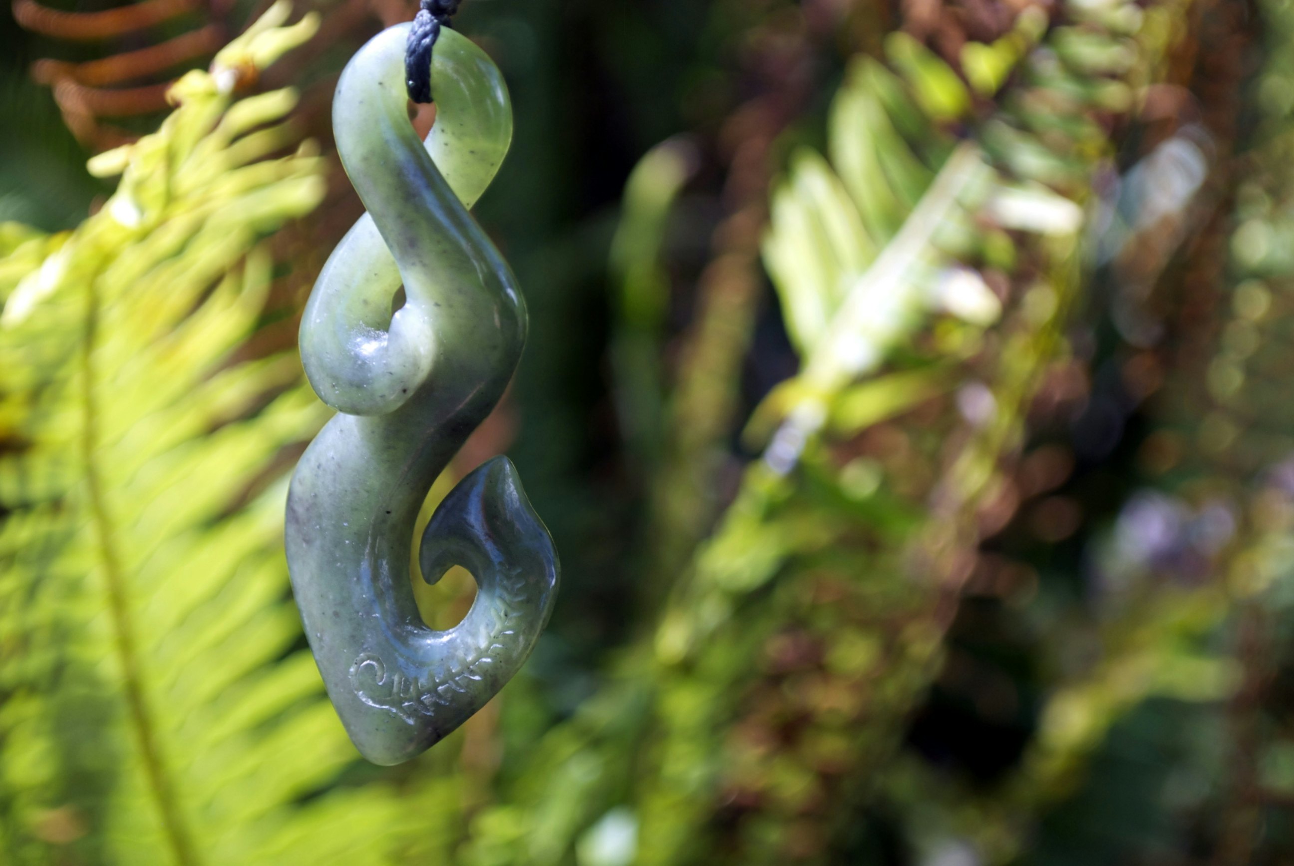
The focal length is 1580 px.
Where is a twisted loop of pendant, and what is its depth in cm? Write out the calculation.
Location: (416, 413)
Edge pixels: (405, 25), (410, 755)
Apparent span = √((410 - 405)² + (755 - 25)²) = 730 px
Real span ≈ 6.4 cm
Distance from the camera = focal length × real span / apparent span = 1580 × 6.4 / 730 = 13.9 cm
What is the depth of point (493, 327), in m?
0.134
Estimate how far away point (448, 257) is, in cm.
13.1
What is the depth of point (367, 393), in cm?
13.2
